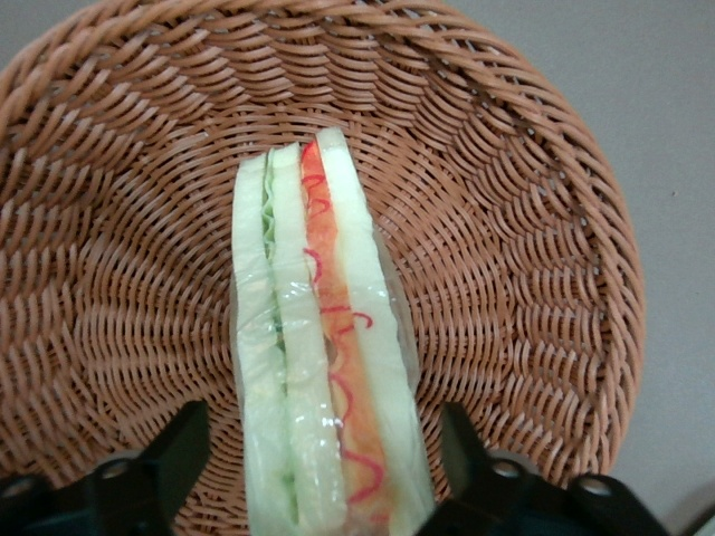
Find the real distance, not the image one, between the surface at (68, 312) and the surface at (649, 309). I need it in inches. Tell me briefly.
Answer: Best guess: 11.8 inches.
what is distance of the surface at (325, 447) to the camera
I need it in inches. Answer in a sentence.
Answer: I'd estimate 4.4 inches.
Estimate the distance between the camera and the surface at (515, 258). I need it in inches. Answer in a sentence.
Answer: It's about 8.1 inches away.
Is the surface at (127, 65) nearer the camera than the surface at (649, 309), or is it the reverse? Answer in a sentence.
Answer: It's the surface at (127, 65).
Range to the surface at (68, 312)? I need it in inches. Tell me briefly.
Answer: 8.2 inches from the camera.
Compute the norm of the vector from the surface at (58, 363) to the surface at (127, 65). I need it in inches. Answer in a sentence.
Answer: It comes to 5.6 inches.
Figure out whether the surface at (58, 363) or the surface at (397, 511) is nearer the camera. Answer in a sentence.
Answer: The surface at (397, 511) sits closer.
